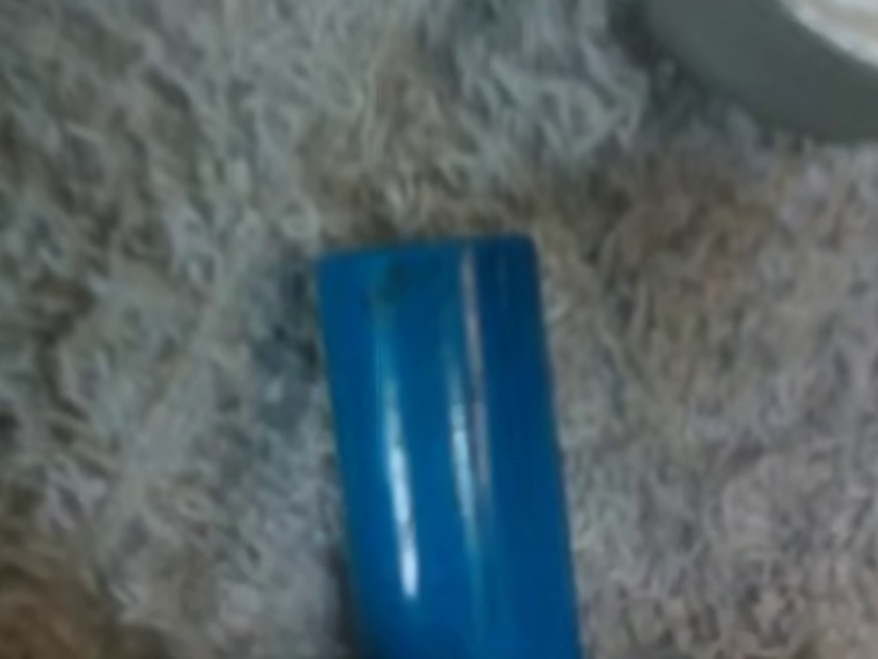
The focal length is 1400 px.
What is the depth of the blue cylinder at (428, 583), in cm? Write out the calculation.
True span ≈ 1.8 cm
Edges: (351, 592), (569, 567)
Span in the image = √((569 − 351)² + (592 − 567)²) = 219 px
Distance from the camera = focal length × true span / span in the image = 1400 × 1.8 / 219 = 11.5 cm
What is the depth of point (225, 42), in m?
0.121
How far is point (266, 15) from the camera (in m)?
0.121
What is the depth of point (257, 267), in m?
0.122
